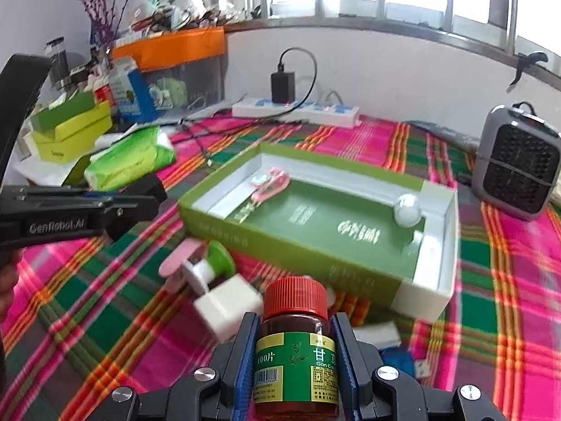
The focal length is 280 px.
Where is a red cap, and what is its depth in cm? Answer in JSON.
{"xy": [295, 293], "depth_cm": 10.9}
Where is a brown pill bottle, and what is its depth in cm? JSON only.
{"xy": [295, 358], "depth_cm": 8.9}
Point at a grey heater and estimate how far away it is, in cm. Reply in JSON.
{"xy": [519, 158], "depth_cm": 23.4}
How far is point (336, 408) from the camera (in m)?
0.085
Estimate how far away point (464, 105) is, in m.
0.433
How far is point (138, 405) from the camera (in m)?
0.065
